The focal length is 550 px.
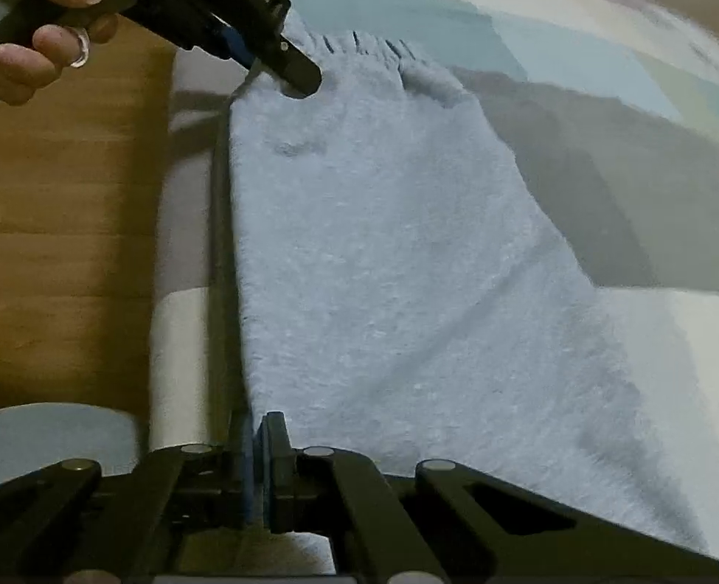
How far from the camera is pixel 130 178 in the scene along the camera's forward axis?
940mm

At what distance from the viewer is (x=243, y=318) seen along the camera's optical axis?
0.211 m

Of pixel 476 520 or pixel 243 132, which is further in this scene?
pixel 243 132

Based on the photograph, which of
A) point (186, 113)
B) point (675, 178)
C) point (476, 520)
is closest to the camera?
point (476, 520)

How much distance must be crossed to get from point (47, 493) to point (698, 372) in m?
0.317

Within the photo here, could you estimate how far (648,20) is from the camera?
79.4cm

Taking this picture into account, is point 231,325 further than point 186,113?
No

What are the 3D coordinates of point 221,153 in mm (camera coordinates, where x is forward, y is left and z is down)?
(276, 71, -73)

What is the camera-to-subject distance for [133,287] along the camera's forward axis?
0.801 meters

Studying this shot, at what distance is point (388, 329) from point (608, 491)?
119 mm

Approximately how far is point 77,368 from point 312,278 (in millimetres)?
606

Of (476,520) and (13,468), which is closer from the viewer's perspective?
(476,520)

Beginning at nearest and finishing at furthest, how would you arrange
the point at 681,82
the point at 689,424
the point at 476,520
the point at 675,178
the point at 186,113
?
the point at 476,520, the point at 689,424, the point at 186,113, the point at 675,178, the point at 681,82

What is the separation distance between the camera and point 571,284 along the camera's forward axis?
0.896 feet

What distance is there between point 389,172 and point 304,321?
113 millimetres

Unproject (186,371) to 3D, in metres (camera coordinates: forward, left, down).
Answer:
(0.206, 0.067, 0.031)

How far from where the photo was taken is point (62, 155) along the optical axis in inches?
37.10

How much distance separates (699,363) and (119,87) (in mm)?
1225

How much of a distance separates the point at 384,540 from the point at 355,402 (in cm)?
13.7

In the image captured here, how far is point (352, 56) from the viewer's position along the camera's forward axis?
1.087 ft

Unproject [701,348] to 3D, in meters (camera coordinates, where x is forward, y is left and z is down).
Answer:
(0.284, -0.209, 0.032)

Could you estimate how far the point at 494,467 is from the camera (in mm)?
201

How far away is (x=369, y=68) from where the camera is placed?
12.92 inches
